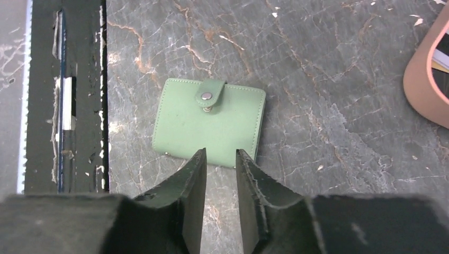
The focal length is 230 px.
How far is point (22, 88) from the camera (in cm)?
30.9
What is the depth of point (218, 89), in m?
0.216
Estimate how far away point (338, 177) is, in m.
0.202
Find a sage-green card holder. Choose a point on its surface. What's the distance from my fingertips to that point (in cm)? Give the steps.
Where the fingertips would meet: at (220, 153), depth: about 15.0 cm
Sage-green card holder: at (209, 116), depth: about 21.8 cm
Forward = object depth - fingertip depth = 21.8 - 15.0 = 6.8 cm
Right of the fingertips: about -1.1 cm
Down from the fingertips: about -2.8 cm
Distance = sqrt(forward^2 + right^2 + down^2) = sqrt(6.8^2 + (-1.1)^2 + (-2.8)^2) = 7.4 cm
